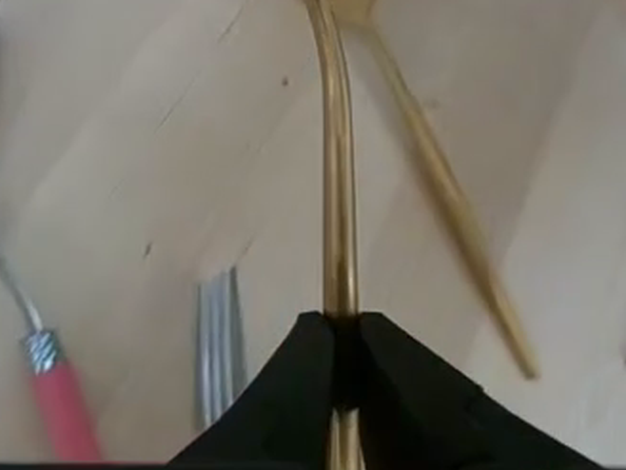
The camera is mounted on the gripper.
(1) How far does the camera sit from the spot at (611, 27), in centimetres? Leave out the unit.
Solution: 27.8
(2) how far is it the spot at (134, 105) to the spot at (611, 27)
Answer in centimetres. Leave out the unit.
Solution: 21.6
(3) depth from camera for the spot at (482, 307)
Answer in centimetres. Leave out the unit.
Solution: 21.5
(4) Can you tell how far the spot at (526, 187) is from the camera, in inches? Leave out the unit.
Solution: 9.3
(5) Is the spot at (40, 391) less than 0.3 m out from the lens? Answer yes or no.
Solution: Yes
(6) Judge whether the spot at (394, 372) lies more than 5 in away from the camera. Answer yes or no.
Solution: No
